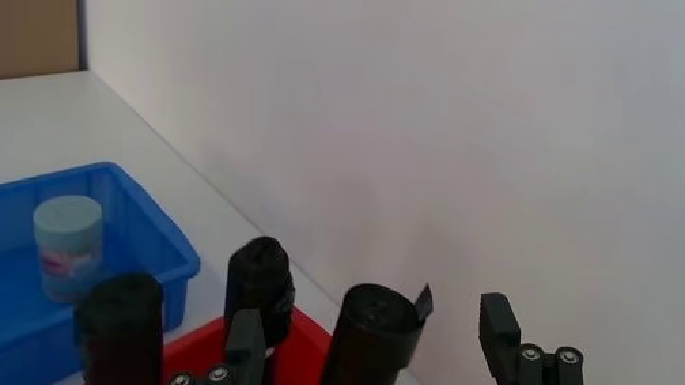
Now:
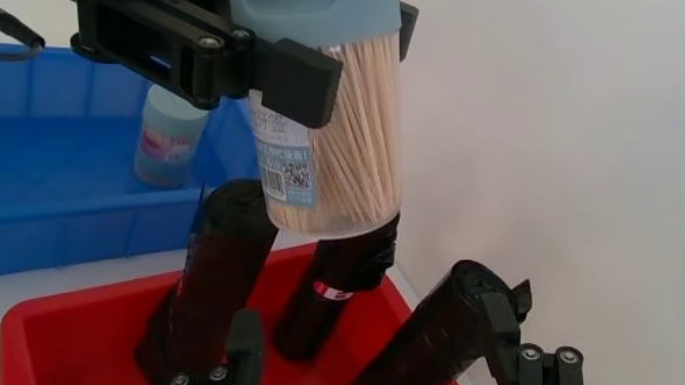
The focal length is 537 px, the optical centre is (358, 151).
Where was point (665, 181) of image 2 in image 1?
[520, 155]
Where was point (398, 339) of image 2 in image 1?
[323, 379]
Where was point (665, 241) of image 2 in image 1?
[538, 209]
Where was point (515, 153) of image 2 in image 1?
[397, 167]
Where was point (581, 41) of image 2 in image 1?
[415, 51]
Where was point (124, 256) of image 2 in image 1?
[47, 384]
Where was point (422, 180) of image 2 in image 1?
[330, 216]
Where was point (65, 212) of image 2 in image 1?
out of view
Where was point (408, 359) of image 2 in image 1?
out of view
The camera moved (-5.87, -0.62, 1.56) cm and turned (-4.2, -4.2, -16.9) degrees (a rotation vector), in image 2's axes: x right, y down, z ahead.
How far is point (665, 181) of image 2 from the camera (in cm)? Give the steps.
Same point in image 1: (520, 155)
Lens distortion: small
Without the rotation = (520, 155) rotated by (4.2, 4.2, 16.9) degrees = (561, 170)
Disparity in x = 561 − 665 = -104 px
Pixels from centre = 561 − 358 = 203 px
Depth = (focal length × move right − pixels from centre × move ahead) ÷ disparity = (537 × (-5.87) − 203 × 1.56) ÷ (-104) = (-3152.19 − 316.68) ÷ (-104) = -3468.87 ÷ (-104) = 33.4 cm
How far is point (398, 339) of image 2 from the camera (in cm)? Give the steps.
Same point in image 1: (323, 379)
Lens distortion: small
Without the rotation = (323, 379) rotated by (4.2, 4.2, 16.9) degrees = (305, 320)
Disparity in x = 305 − 398 = -93 px
Pixels from centre = 305 − 358 = -53 px
Depth = (focal length × move right − pixels from centre × move ahead) ÷ disparity = (537 × (-5.87) − (-53) × 1.56) ÷ (-93) = (-3152.19 − (-82.68)) ÷ (-93) = -3069.51 ÷ (-93) = 33.0 cm
